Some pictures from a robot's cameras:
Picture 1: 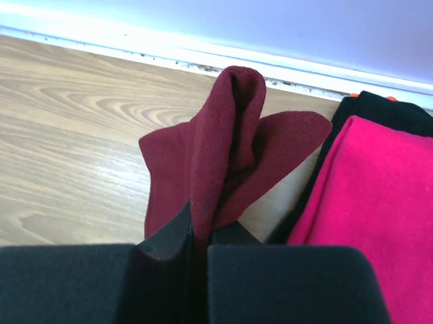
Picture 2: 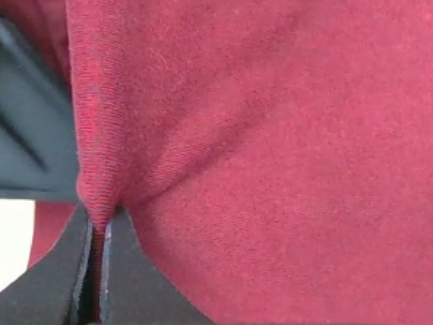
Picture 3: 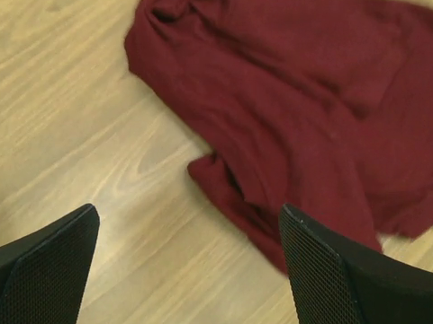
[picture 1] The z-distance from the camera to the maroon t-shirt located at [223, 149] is 0.092 m.
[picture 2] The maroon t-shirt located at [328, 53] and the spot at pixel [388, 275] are 0.084 m apart.
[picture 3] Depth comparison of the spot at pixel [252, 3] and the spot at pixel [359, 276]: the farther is the spot at pixel [252, 3].
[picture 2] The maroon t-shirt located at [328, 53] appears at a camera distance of 0.219 m.
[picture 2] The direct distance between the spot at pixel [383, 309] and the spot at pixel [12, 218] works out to 0.151 m.
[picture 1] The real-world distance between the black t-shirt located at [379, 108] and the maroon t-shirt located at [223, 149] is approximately 0.190 m.
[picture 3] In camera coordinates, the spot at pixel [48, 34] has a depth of 0.323 m.
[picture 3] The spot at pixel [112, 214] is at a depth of 0.314 m.
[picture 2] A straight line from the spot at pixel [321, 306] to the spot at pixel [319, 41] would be 0.096 m long.
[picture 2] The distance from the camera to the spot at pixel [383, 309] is 0.220 m.
